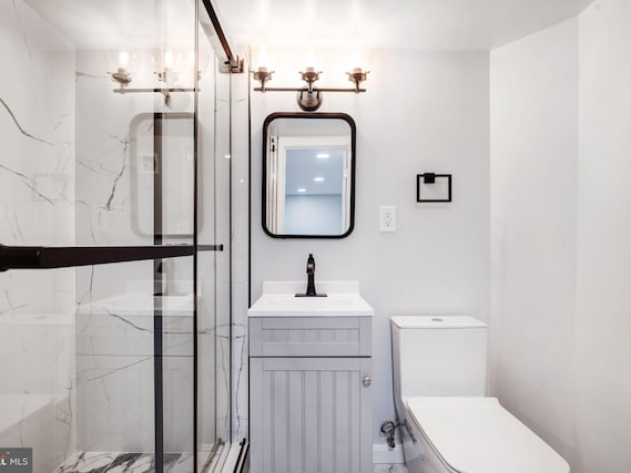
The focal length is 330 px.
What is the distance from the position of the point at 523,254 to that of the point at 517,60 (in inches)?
40.8

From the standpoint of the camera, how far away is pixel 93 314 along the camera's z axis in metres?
0.65

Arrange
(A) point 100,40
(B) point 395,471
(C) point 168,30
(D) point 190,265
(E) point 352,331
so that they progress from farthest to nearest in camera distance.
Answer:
(B) point 395,471
(E) point 352,331
(D) point 190,265
(C) point 168,30
(A) point 100,40

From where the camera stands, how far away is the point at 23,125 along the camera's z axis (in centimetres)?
47

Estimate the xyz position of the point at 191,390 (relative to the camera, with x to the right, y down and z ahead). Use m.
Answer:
(-0.45, 0.55, 1.16)

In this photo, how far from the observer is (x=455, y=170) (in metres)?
1.79

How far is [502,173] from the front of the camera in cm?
180

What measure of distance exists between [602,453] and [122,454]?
5.97ft

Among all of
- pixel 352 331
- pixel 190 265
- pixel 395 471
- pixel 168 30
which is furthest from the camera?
pixel 395 471

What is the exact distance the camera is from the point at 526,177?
67.6 inches

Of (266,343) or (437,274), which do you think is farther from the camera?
(437,274)

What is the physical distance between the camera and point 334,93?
1.76 m

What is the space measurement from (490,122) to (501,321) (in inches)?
43.5

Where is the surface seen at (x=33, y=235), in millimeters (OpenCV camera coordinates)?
(-422, -2, 480)

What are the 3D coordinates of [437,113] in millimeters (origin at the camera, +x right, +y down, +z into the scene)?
(663, -671, 1786)

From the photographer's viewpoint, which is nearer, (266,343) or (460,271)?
(266,343)

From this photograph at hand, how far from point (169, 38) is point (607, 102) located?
1731mm

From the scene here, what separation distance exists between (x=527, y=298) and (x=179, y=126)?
1817 mm

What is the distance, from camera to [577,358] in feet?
5.06

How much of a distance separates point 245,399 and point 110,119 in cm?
154

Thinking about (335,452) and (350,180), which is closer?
(335,452)

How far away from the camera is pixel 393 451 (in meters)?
1.72

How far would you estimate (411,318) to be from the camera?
169 centimetres
